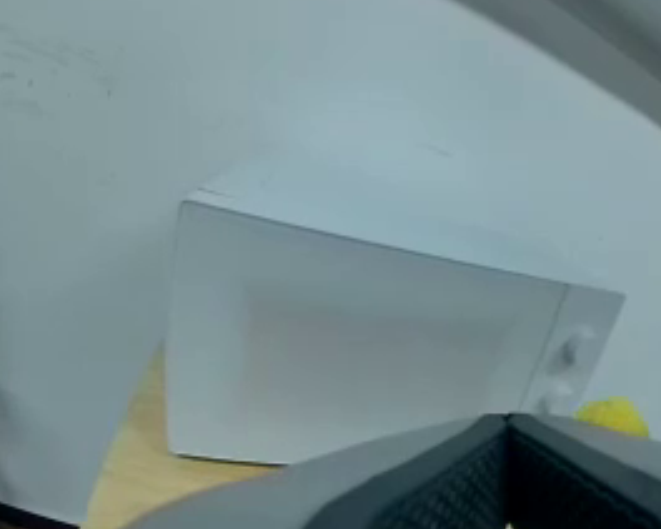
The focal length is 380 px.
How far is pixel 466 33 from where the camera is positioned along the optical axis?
550 mm

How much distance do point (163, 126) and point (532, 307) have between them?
1.896 feet

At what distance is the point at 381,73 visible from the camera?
572 millimetres

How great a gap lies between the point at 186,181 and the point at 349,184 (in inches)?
10.00

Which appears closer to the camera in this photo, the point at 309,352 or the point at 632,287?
the point at 309,352

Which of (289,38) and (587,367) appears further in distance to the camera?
(289,38)

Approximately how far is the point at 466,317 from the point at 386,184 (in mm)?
348

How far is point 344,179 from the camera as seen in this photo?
2.040ft

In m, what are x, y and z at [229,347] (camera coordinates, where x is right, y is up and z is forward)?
(-0.085, -0.068, 0.333)

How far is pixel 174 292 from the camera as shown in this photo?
1.032 feet

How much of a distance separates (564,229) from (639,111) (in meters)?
0.336

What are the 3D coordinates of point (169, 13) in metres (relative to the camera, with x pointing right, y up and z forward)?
(-0.271, 0.360, 0.537)

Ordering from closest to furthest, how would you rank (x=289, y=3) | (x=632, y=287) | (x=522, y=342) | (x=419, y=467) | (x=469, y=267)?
1. (x=419, y=467)
2. (x=469, y=267)
3. (x=522, y=342)
4. (x=289, y=3)
5. (x=632, y=287)

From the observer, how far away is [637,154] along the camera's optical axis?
0.625 metres

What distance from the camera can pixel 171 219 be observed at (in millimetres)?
631

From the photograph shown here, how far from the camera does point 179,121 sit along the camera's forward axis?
58.7 cm

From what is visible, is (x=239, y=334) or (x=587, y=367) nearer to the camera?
(x=239, y=334)

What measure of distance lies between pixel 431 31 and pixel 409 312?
488mm

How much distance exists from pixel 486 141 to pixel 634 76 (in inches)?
15.94

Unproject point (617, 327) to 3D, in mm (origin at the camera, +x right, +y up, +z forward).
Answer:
(713, -181, 771)

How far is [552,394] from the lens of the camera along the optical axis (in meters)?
0.373

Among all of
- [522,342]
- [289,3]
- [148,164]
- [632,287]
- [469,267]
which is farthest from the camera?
[632,287]

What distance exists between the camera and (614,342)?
0.787 m
